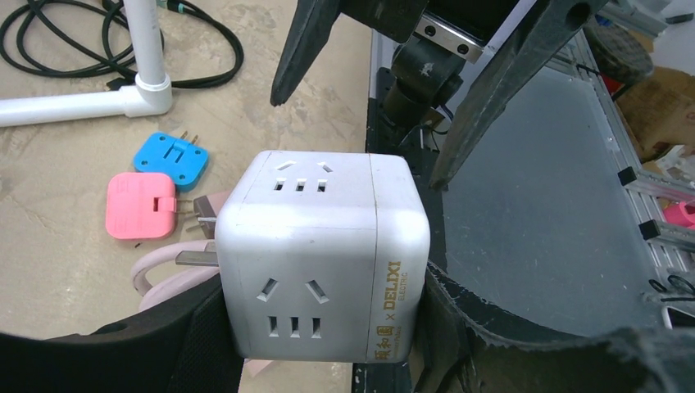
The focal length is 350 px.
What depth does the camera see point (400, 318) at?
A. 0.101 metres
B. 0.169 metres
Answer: A. 0.101 metres
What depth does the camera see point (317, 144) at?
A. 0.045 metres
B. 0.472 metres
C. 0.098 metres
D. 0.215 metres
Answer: B. 0.472 metres
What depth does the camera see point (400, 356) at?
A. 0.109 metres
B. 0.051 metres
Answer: A. 0.109 metres
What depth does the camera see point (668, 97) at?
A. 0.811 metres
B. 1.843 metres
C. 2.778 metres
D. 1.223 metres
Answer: B. 1.843 metres
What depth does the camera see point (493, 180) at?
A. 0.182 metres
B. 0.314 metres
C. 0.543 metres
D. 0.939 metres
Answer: C. 0.543 metres
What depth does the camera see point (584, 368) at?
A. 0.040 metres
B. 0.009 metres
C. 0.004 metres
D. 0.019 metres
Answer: A. 0.040 metres
